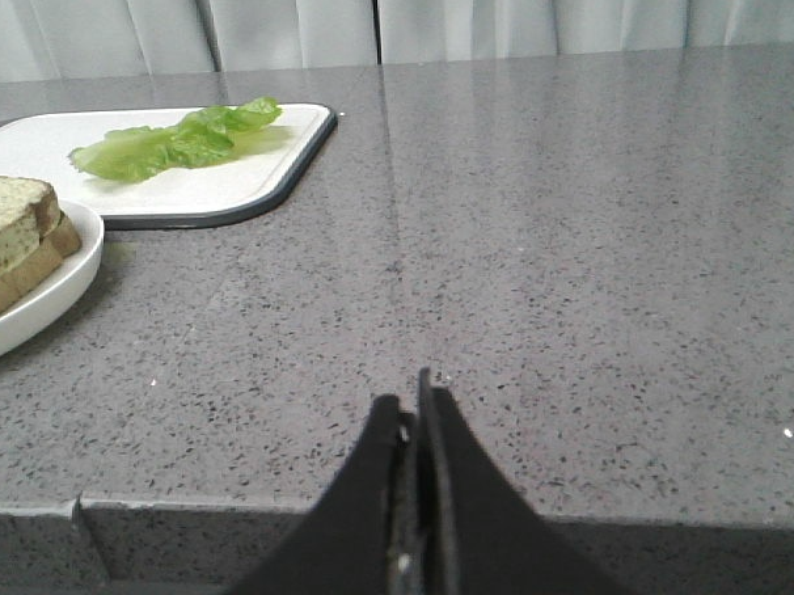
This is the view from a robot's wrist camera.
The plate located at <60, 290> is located 0.23 meters from the end effector's fingertips.
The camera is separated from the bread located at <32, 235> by 0.32 meters.
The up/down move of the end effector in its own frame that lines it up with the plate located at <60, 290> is 0.04 meters down.
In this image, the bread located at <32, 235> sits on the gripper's left.
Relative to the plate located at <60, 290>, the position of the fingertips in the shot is lower.
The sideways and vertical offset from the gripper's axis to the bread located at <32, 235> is 0.18 meters left and 0.03 meters down.
